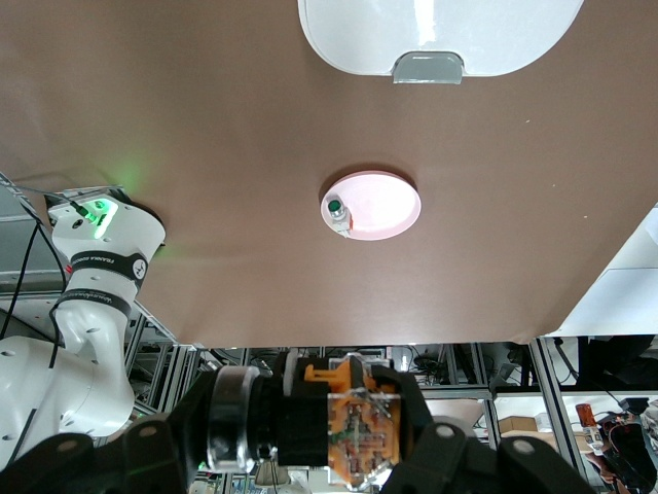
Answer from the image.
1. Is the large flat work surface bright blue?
No, it is brown.
2. What's the range from the camera to the spot at (460, 465)?
9.9 centimeters.
3. I'd like to know the distance between the point at (354, 420) and the spot at (644, 94).
66.4 centimeters.
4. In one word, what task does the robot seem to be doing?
Placing
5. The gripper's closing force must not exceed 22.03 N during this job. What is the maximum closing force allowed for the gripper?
The maximum closing force allowed is 22.03 N.
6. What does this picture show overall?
A dark gripper holds an orange and clear part near a brown surface with a pale pink round dish and a white rounded object on it, while a white robot arm stands to the left.
7. Pick the farther one: the point at (354, 420) or the spot at (452, 29).
The spot at (452, 29).
8. camera to the spot at (644, 94) distance pls
55.3 centimeters.
